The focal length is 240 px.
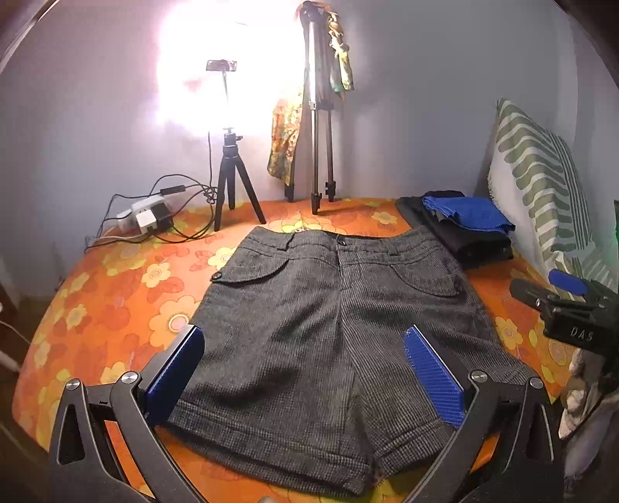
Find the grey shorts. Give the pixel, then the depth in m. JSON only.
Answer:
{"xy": [333, 333], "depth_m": 0.274}

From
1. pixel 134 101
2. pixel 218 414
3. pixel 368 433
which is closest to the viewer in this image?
pixel 368 433

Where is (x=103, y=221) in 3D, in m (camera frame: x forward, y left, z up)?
(0.532, 0.632, 0.109)

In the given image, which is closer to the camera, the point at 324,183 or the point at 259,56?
the point at 259,56

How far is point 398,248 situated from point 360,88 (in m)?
0.395

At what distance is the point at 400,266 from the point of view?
1.251 feet

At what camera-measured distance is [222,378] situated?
8.61 inches

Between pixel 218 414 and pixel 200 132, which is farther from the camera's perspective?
pixel 200 132

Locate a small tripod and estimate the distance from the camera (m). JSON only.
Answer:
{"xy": [232, 182], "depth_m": 0.513}

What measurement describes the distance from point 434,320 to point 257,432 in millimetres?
248

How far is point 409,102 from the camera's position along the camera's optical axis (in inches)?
19.02

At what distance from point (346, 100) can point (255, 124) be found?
22.4 cm

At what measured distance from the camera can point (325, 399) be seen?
20.9cm

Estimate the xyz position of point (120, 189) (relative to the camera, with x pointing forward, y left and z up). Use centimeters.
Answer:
(50.3, 52.6, 19.1)

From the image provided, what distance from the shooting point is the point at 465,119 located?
510mm

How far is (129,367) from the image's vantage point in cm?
22.7

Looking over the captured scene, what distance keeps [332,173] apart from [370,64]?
0.309 m

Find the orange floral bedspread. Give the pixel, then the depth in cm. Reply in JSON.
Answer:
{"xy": [116, 294], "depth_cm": 33.4}

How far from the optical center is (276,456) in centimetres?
16.0

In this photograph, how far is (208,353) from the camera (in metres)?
0.247
